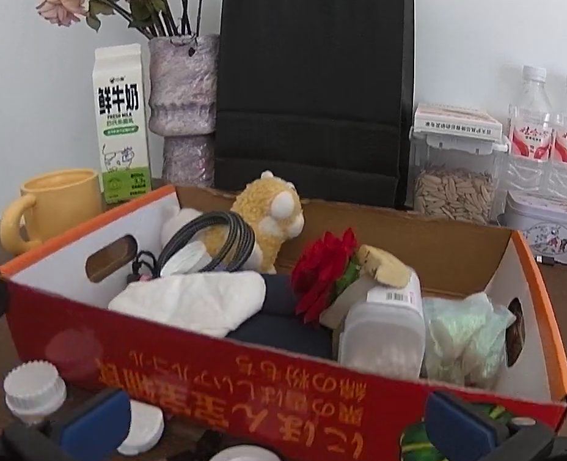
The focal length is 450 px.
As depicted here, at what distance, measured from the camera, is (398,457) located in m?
0.183

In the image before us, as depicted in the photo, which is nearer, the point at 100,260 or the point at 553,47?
the point at 100,260

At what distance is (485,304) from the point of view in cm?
25.1

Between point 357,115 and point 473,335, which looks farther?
point 357,115

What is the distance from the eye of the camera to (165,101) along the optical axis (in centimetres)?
61.9

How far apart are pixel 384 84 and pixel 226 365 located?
0.419 metres

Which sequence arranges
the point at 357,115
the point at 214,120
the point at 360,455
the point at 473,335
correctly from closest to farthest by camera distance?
the point at 360,455
the point at 473,335
the point at 357,115
the point at 214,120

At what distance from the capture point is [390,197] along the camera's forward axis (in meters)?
0.549

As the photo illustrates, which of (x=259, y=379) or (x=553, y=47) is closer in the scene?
(x=259, y=379)

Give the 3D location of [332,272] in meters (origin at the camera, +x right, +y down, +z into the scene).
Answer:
(0.027, 0.023, 0.247)

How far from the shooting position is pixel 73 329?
0.759 feet

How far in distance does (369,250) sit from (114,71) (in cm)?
50.2

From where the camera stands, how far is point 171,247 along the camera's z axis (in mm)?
363

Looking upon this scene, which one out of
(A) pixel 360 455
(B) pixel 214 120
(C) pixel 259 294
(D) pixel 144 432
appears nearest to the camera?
(A) pixel 360 455

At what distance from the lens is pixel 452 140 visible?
47.1 centimetres

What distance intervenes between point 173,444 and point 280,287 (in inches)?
5.27

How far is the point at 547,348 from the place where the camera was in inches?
7.55

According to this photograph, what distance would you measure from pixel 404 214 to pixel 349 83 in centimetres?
22.9

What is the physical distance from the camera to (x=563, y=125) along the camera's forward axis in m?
0.501

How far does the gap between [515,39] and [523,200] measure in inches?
9.26

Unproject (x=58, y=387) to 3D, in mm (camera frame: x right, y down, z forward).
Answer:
(-137, 92, 240)

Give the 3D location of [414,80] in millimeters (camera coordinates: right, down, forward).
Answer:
(172, -202, 564)

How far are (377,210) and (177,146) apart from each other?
0.378m
